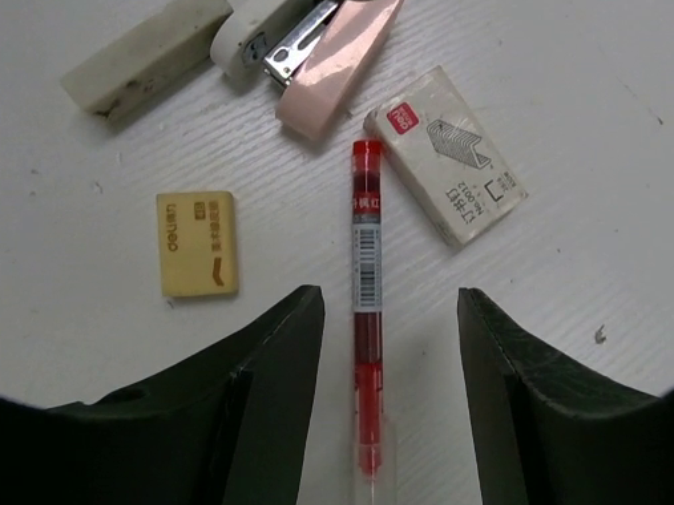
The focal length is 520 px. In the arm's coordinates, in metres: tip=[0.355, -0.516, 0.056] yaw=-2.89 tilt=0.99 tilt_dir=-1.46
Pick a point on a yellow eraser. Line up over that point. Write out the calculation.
Yellow eraser: at (197, 226)
Where the gripper would land: (376, 294)
Error right in the picture ≈ -0.056 m
Error up in the picture ≈ 0.022 m
Picture right, in the arm's axes = (cos(yaw), sin(yaw)) = (cos(-2.89), sin(-2.89)) = (-0.969, -0.249)
Picture up, in the arm's axes = (-sin(yaw), cos(yaw)) = (0.249, -0.969)
Move = error right × picture right + error up × picture up = -0.056 × (-0.969, -0.249) + 0.022 × (0.249, -0.969) = (0.060, -0.007) m
New position = tip + move = (0.355, -0.516) + (0.060, -0.007) = (0.415, -0.523) m
Distance to move = √(0.060² + (-0.007)²) = 0.060 m
Already lined up (within 0.02 m)? 0.060 ≥ 0.02, so no
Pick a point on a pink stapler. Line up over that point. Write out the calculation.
Pink stapler: at (318, 20)
Where the gripper would land: (376, 294)
Error right in the picture ≈ -0.021 m
Error up in the picture ≈ 0.085 m
Picture right, in the arm's axes = (cos(yaw), sin(yaw)) = (cos(-2.89), sin(-2.89)) = (-0.969, -0.249)
Picture up, in the arm's axes = (-sin(yaw), cos(yaw)) = (0.249, -0.969)
Move = error right × picture right + error up × picture up = -0.021 × (-0.969, -0.249) + 0.085 × (0.249, -0.969) = (0.042, -0.077) m
New position = tip + move = (0.355, -0.516) + (0.042, -0.077) = (0.397, -0.593) m
Distance to move = √(0.042² + (-0.077)²) = 0.088 m
Already lined up (within 0.02 m)? 0.088 ≥ 0.02, so no
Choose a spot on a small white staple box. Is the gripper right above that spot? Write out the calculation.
Small white staple box: at (439, 149)
Where the gripper would land: (376, 294)
Error right in the picture ≈ 0.019 m
Error up in the picture ≈ 0.048 m
Picture right, in the arm's axes = (cos(yaw), sin(yaw)) = (cos(-2.89), sin(-2.89)) = (-0.969, -0.249)
Picture up, in the arm's axes = (-sin(yaw), cos(yaw)) = (0.249, -0.969)
Move = error right × picture right + error up × picture up = 0.019 × (-0.969, -0.249) + 0.048 × (0.249, -0.969) = (-0.006, -0.051) m
New position = tip + move = (0.355, -0.516) + (-0.006, -0.051) = (0.349, -0.567) m
Distance to move = √((-0.006)² + (-0.051)²) = 0.051 m
Lined up (within 0.02 m)? 0.051 ≥ 0.02, so no
